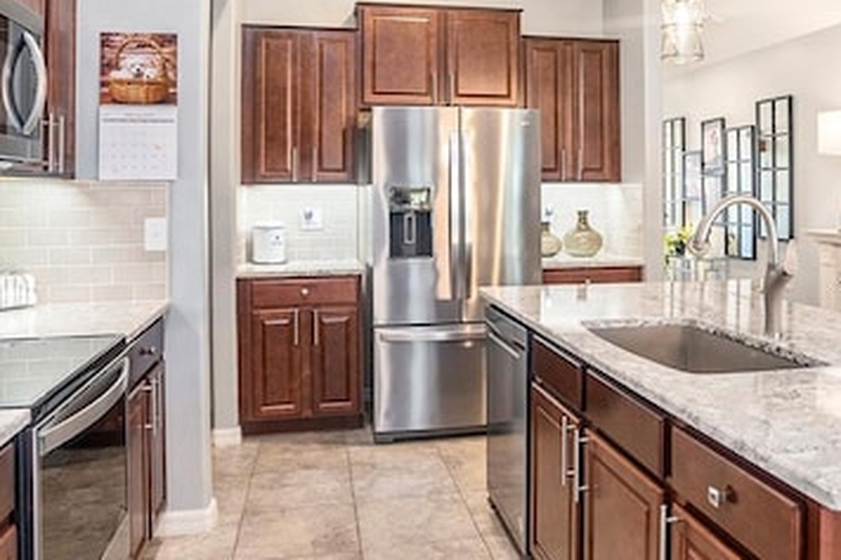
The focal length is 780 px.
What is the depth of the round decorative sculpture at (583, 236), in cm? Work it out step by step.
Edge pixels: (583, 209), (583, 258)
Actual size ≈ 31.8 cm
Apparent size = 258 − 209 = 49 px
Depth = focal length × actual size / apparent size = 780 × 31.8 / 49 = 506.2 cm
